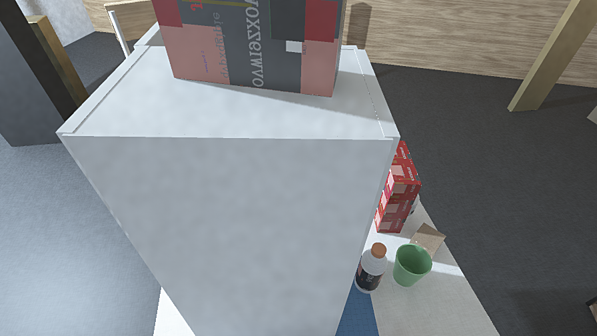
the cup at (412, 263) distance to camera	0.721 m.
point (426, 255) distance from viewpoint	0.678 m.
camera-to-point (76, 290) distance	1.290 m.
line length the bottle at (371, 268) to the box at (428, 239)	0.232 m.
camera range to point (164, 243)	0.335 m.
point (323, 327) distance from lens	0.530 m.
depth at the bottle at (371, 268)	0.615 m.
